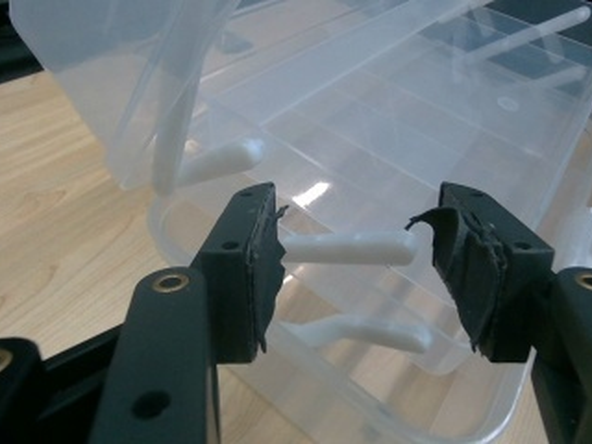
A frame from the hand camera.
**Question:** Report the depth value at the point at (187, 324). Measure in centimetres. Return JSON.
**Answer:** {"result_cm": 6.5}

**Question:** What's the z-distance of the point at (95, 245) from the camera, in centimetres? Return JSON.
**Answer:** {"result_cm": 31.0}

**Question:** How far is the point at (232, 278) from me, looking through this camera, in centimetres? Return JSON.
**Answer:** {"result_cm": 8.1}

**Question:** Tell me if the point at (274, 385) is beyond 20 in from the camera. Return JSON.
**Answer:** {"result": false}

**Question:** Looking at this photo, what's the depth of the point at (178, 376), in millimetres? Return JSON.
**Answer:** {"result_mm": 55}

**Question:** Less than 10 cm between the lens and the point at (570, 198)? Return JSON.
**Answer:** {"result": false}

